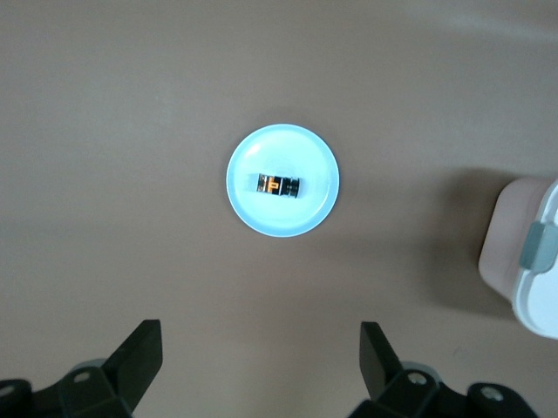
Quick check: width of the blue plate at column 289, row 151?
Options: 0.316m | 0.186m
0.186m
